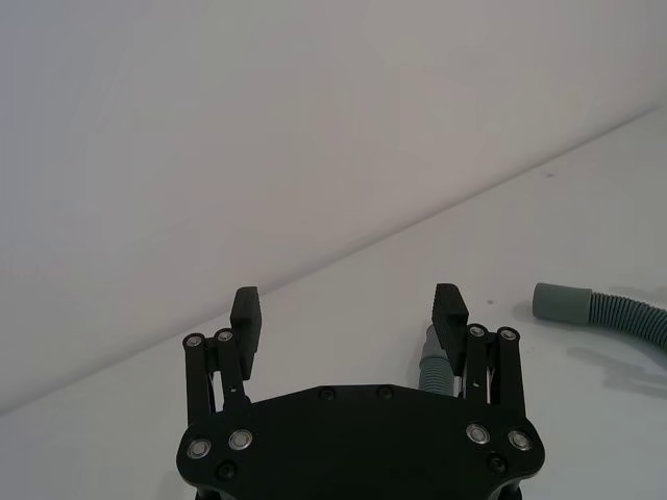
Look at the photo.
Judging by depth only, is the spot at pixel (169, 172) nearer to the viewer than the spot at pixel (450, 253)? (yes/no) Yes
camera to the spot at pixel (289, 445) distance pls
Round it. Around 0.09 metres
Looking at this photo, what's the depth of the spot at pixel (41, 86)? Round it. Around 0.26 metres
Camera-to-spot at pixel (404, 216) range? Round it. Around 0.49 metres
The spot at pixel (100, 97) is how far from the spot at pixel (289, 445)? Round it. Around 0.29 metres
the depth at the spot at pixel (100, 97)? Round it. Around 0.28 metres
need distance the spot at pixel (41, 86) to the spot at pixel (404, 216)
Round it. Around 0.36 metres
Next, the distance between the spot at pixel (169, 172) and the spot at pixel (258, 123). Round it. Around 0.09 metres
